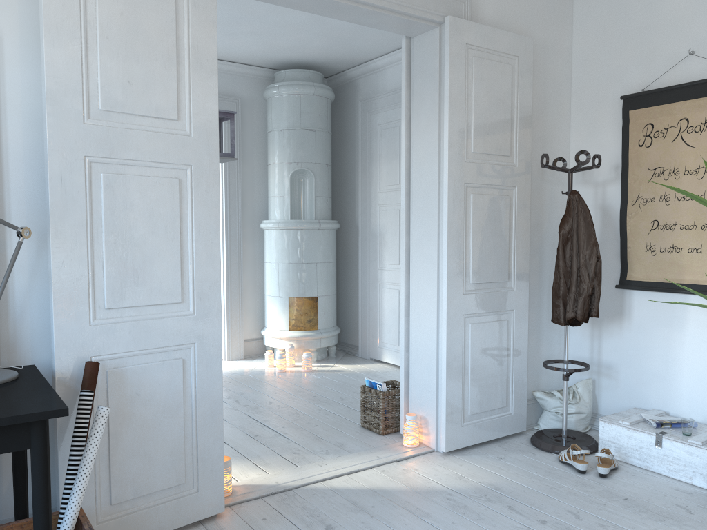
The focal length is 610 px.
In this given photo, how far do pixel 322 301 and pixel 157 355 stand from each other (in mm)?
3408

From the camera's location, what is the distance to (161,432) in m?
2.41

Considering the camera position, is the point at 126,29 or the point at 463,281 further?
the point at 463,281

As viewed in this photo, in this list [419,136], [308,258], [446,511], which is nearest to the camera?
[446,511]

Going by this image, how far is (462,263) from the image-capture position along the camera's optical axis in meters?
3.33

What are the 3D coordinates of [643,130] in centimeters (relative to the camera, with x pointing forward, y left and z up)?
(349, -165, 83)

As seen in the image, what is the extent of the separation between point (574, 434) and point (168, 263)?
2536 mm

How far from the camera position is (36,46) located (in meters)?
2.20

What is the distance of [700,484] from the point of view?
2928 mm

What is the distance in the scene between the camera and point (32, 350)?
2.24 metres

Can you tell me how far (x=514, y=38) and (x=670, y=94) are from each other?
2.97 ft

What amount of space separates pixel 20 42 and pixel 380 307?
13.2 ft

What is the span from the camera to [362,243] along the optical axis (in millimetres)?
5940

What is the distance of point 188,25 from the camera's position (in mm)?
2411

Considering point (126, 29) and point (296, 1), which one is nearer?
point (126, 29)

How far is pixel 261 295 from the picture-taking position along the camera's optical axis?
20.0 ft

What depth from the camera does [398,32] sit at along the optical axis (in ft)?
11.0

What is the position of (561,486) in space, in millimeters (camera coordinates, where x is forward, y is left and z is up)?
(2947, -1002, -1011)

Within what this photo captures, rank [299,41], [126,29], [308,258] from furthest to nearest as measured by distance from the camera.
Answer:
[308,258] > [299,41] > [126,29]

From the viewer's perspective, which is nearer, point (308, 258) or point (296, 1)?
point (296, 1)

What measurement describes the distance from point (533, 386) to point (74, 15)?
3162 millimetres

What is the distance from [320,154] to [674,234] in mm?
3274

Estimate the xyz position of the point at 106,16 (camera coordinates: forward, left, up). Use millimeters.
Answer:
(2189, 883, 930)
